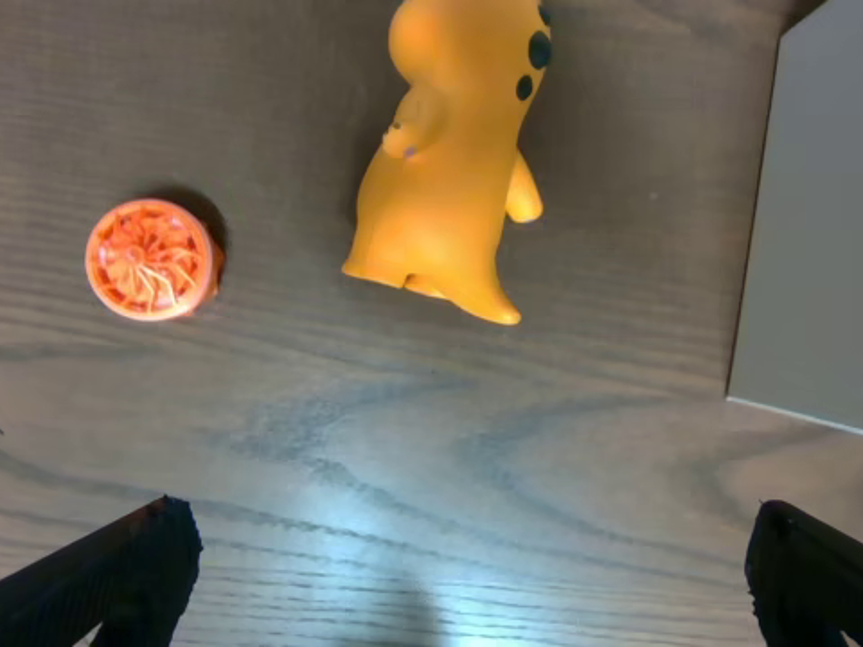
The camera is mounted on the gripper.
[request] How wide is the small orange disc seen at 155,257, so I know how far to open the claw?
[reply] 5.2 cm
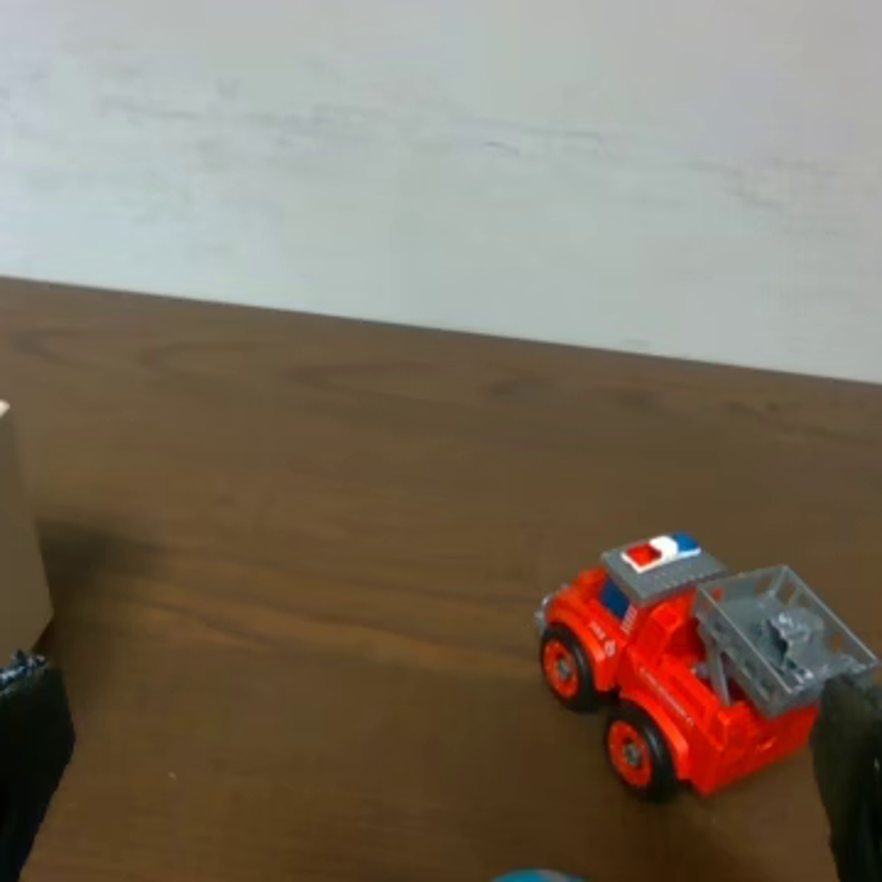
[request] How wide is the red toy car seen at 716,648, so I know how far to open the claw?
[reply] 8.3 cm
